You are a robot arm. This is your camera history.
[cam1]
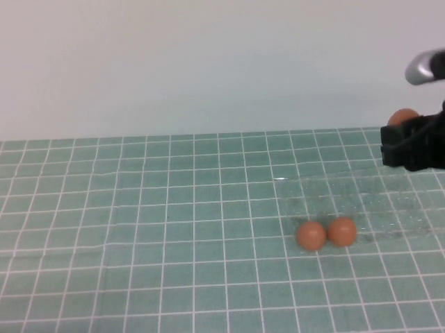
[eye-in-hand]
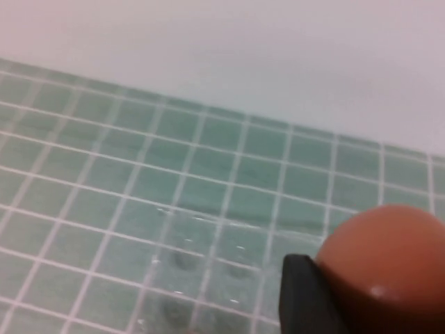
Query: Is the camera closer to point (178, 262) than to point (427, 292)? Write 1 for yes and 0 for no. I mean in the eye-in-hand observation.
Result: 0
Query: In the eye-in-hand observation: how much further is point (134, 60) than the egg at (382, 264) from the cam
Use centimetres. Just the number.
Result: 33.5
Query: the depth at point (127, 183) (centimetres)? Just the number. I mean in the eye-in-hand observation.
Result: 40.5
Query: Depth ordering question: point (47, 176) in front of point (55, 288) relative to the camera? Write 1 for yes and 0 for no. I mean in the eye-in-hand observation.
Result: 0
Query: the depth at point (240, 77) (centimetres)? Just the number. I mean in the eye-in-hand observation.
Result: 41.8
